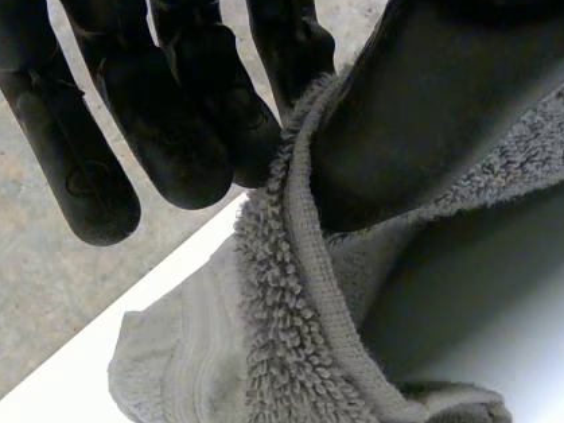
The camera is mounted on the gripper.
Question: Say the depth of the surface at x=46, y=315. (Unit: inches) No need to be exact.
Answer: approx. 22 inches

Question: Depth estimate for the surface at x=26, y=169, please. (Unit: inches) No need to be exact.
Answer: approx. 22 inches

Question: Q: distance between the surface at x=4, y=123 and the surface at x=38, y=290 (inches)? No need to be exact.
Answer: approx. 7 inches

